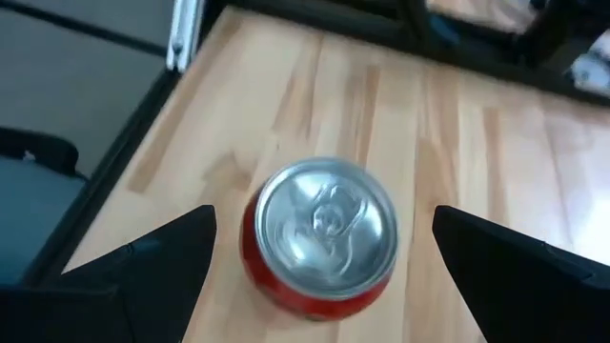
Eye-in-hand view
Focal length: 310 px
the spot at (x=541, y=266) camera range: 2.6 in
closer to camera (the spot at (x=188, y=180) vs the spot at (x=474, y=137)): the spot at (x=188, y=180)
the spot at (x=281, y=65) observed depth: 12.6 in
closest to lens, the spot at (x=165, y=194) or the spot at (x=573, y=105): the spot at (x=165, y=194)
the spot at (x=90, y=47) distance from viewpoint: 51.8 in
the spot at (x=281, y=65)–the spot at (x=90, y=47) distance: 55.1 in
